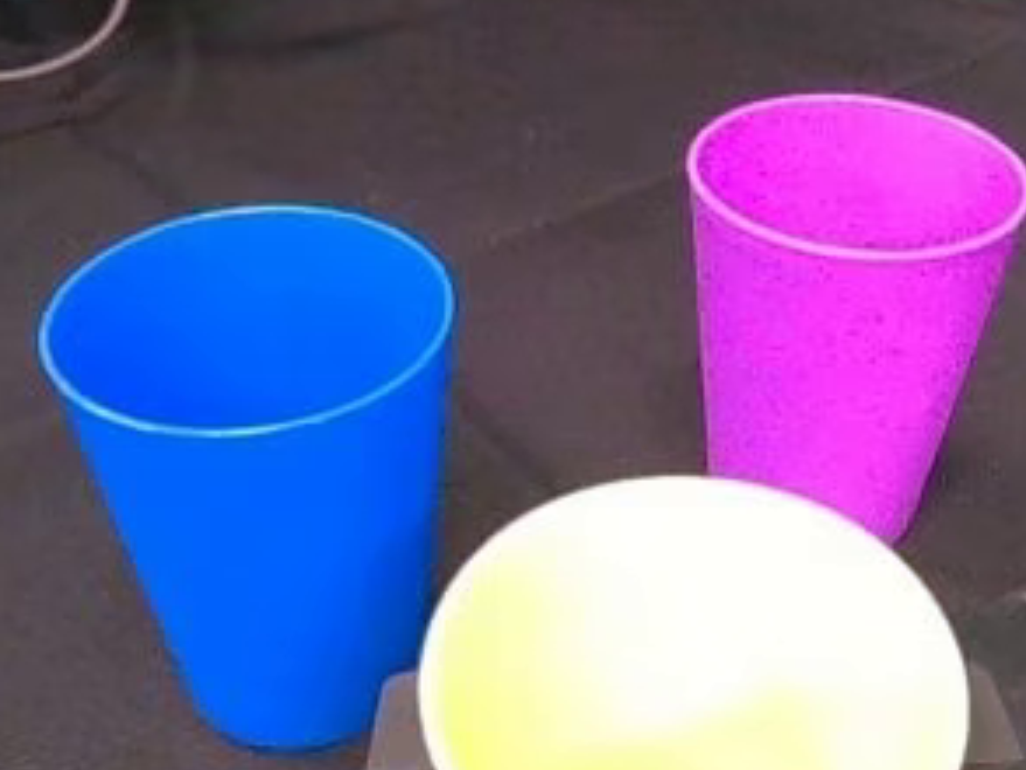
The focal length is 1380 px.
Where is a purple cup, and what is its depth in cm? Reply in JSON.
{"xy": [859, 218], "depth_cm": 29.5}
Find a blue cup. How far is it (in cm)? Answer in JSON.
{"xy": [246, 365], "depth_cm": 25.2}
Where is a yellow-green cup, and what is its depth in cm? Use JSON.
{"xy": [698, 687], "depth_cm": 18.5}
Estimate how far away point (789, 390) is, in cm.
25.8
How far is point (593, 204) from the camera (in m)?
0.408
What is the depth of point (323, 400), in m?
0.259
